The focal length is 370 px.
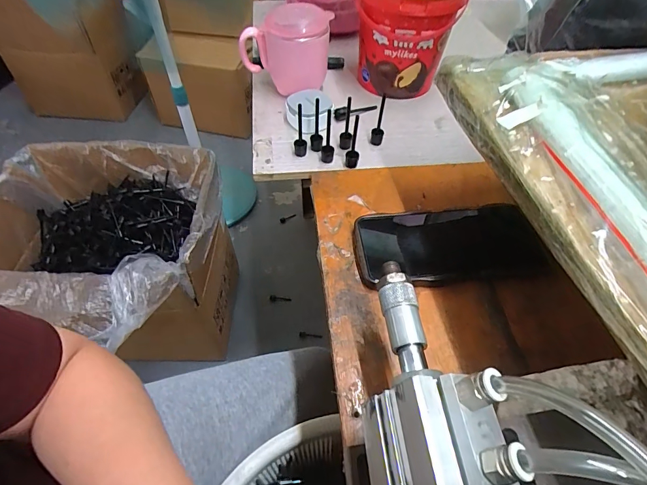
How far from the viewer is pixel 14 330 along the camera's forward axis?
0.238m

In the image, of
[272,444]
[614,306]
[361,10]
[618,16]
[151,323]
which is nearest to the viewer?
[614,306]

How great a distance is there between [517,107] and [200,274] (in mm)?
601

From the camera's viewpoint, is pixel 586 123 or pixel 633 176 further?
pixel 586 123

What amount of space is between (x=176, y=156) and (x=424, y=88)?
0.582m

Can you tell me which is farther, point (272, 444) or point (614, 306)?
point (272, 444)

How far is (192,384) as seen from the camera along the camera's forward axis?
428 millimetres

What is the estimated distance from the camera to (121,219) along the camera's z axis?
0.815 m

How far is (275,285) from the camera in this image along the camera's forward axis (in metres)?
1.155

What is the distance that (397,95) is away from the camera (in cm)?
51.0

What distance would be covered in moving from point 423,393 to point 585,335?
7.91 inches

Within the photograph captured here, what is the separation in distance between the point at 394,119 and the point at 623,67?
253 mm

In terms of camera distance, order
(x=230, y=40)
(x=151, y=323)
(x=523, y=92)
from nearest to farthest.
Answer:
(x=523, y=92)
(x=151, y=323)
(x=230, y=40)

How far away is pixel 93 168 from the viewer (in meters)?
0.893

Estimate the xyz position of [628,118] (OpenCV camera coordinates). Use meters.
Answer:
(0.203, -0.082, 0.248)

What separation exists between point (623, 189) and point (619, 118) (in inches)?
3.55

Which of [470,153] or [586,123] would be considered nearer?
[586,123]

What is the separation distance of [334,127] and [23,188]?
0.761m

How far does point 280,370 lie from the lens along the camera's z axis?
468mm

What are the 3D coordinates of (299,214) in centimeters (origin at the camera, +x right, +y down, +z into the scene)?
(-8.4, -10.0, 130.8)

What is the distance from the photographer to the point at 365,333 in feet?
0.979

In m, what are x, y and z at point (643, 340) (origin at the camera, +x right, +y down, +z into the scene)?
(0.134, 0.041, 0.156)

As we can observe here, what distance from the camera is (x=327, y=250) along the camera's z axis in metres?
0.350
